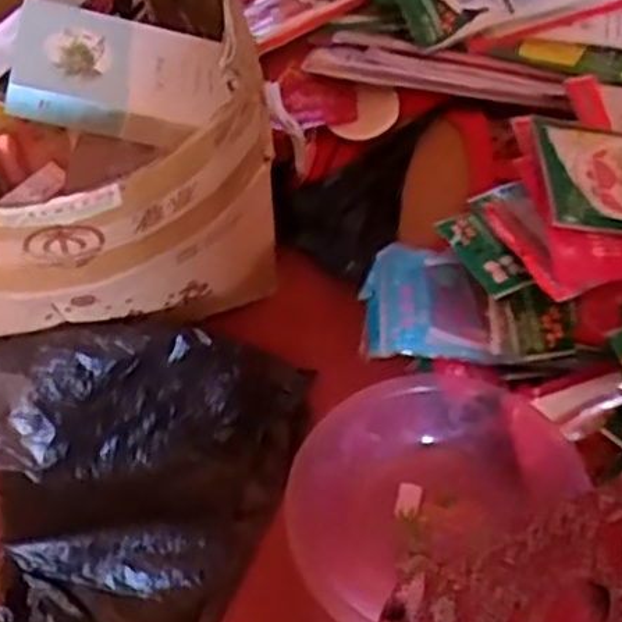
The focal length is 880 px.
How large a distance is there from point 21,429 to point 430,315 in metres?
0.369

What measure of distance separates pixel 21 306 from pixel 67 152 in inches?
5.43

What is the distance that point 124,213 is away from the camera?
2.042ft

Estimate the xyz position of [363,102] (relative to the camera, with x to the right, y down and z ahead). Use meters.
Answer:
(0.054, -0.214, 0.907)

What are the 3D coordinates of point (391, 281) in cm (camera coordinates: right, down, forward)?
(7.1, -2.7, 80.5)

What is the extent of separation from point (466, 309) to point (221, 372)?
8.82 inches

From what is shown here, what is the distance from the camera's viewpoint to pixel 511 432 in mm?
802

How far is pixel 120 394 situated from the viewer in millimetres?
793

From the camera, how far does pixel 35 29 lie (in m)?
0.726

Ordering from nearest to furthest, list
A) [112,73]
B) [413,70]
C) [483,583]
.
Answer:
[483,583]
[112,73]
[413,70]

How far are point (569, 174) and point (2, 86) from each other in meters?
0.478

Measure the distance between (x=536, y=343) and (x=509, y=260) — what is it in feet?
0.263

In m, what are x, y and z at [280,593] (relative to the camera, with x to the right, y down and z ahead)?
(-0.028, 0.240, 0.770)

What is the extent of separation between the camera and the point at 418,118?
0.904 metres

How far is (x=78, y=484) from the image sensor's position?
780 millimetres

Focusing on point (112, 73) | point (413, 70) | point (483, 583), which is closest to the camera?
point (483, 583)

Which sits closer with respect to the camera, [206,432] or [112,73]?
[112,73]

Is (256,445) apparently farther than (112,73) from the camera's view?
Yes

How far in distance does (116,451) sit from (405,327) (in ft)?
0.916

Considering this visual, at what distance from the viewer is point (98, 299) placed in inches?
28.57

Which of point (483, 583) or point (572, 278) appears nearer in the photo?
point (483, 583)

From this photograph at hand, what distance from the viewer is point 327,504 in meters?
0.785

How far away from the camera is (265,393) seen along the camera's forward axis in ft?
2.695
